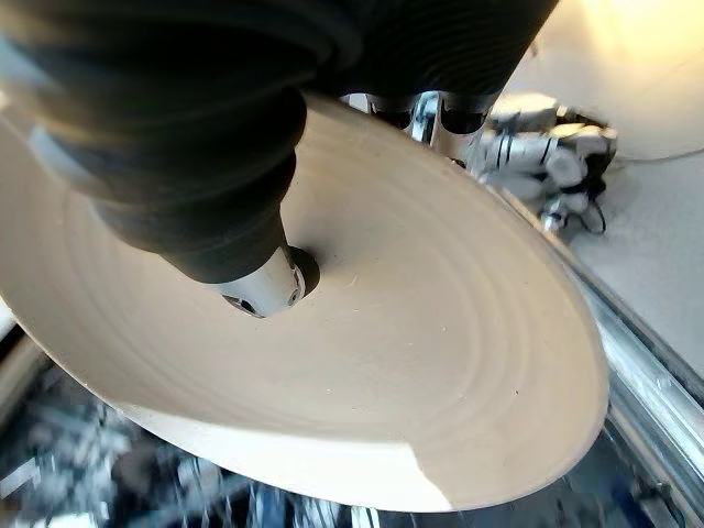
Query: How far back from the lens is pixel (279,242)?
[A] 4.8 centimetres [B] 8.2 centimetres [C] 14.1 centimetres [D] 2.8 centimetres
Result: [B] 8.2 centimetres
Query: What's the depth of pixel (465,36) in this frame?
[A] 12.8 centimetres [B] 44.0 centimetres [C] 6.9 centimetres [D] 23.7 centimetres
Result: [C] 6.9 centimetres
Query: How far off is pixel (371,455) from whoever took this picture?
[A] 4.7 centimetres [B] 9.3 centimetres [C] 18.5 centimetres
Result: [C] 18.5 centimetres
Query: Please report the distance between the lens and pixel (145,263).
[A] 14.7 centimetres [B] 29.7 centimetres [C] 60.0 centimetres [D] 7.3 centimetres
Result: [A] 14.7 centimetres
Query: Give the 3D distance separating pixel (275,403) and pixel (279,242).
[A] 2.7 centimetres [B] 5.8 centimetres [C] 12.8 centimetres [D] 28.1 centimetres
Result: [C] 12.8 centimetres
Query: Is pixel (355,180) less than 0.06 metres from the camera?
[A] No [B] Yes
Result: [A] No
